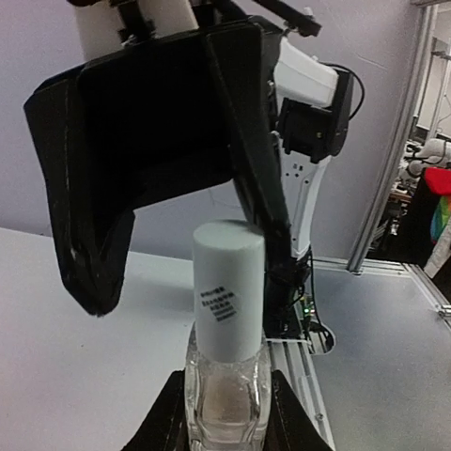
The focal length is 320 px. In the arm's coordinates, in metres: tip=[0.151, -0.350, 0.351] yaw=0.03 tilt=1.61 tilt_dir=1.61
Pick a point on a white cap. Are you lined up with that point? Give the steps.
White cap: at (229, 286)
Where the gripper would land if lowered straight down: (230, 381)
Offset right in the picture ≈ -0.007 m
Offset up in the picture ≈ -0.012 m (measured parallel to the ground, though from here the point appears above the landing spot)
Picture right, in the arm's axes = (cos(yaw), sin(yaw)) = (cos(0.03), sin(0.03)) = (1.000, 0.030)
Picture up, in the arm's axes = (-sin(yaw), cos(yaw)) = (-0.030, 1.000)
Move = offset right × picture right + offset up × picture up = -0.007 × (1.000, 0.030) + (-0.012) × (-0.030, 1.000) = (-0.007, -0.012) m
Goal = tip + move = (0.151, -0.350) + (-0.007, -0.012) = (0.144, -0.362) m
Distance to move = √((-0.007)² + (-0.012)²) = 0.014 m
Lined up (within 0.02 m)? 0.014 < 0.02, so yes
